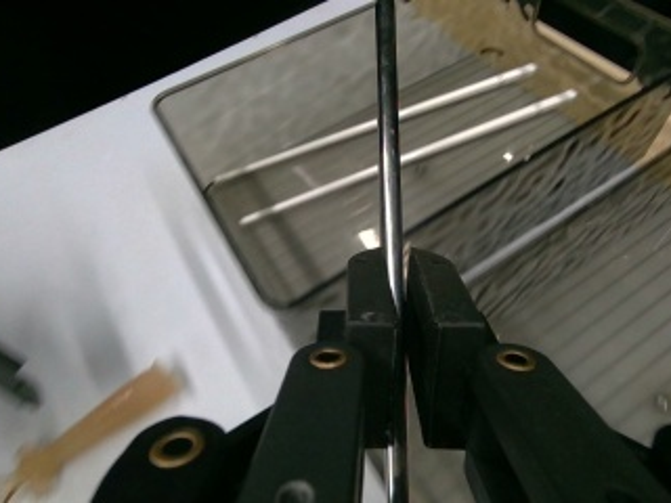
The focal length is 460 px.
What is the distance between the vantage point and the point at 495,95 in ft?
1.08

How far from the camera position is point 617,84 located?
11.11 inches

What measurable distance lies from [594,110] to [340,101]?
173 mm

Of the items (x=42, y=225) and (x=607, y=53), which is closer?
(x=607, y=53)

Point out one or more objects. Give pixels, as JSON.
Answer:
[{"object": "rod", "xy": [388, 135]}]

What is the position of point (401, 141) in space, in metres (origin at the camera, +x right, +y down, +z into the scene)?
(0.046, -0.076, 0.315)

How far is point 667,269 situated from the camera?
0.24m

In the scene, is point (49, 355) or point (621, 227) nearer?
point (621, 227)

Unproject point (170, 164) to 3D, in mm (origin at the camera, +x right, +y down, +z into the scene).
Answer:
(-119, -63, 335)

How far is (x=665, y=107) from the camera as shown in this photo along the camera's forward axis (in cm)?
24.2

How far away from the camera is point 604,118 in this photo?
0.21 meters

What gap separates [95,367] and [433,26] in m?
0.31

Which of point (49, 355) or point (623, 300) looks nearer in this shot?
point (623, 300)

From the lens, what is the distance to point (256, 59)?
26.6 centimetres

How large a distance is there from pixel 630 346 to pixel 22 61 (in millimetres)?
479

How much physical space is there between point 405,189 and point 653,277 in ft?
0.48

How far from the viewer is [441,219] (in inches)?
7.47

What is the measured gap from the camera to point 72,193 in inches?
13.06
